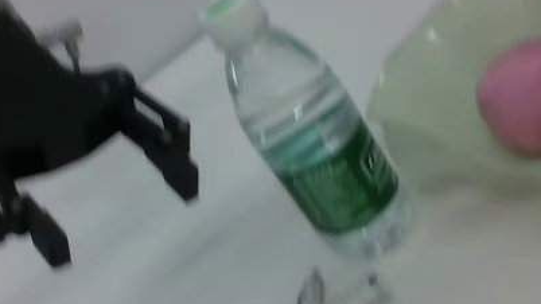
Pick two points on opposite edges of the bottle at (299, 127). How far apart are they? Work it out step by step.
Physical size ≈ 5.8 cm
Opposite edges: (260, 153), (349, 96)
Size in the image = √((349 − 260)² + (153 − 96)²) = 106 px
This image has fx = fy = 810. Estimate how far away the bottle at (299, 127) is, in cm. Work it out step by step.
Depth = focal length × physical size / size in the image = 810 × 5.8 / 106 = 44.3 cm
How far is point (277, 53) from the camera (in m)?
0.420
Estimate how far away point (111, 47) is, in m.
0.875
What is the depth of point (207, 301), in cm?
53.5
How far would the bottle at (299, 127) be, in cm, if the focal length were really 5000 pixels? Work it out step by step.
Depth = focal length × physical size / size in the image = 5000 × 5.8 / 106 = 273.6 cm
